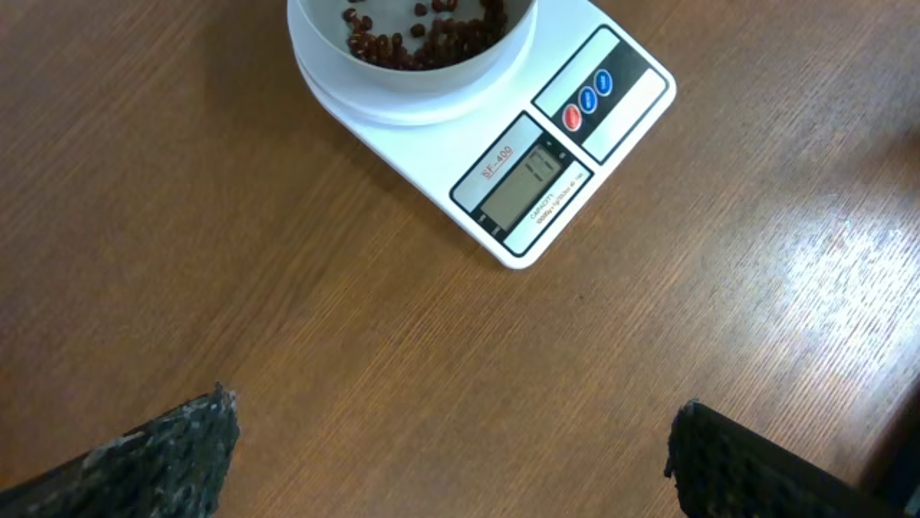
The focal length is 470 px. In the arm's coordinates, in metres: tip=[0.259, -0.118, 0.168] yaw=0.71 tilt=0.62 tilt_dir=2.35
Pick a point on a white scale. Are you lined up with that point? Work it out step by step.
White scale: pixel (509, 146)
Going straight down, the gripper lands at: (474, 368)
Gap right in the picture ~ 0.020 m
Gap up in the picture ~ 0.128 m
Picture right, in the arm's axes = (cos(yaw), sin(yaw)) = (cos(0.71), sin(0.71)) = (0.758, 0.652)
Picture up, in the arm's axes = (-sin(yaw), cos(yaw)) = (-0.652, 0.758)
Move = gap right * picture right + gap up * picture up = 0.020 * (0.758, 0.652) + 0.128 * (-0.652, 0.758) = (-0.068, 0.110) m
New position = tip + move = (0.259, -0.118) + (-0.068, 0.110) = (0.191, -0.008) m
Distance to move = sqrt((-0.068)**2 + 0.110**2) = 0.129 m
Lined up (within 0.02 m)? 0.129 >= 0.02, so no
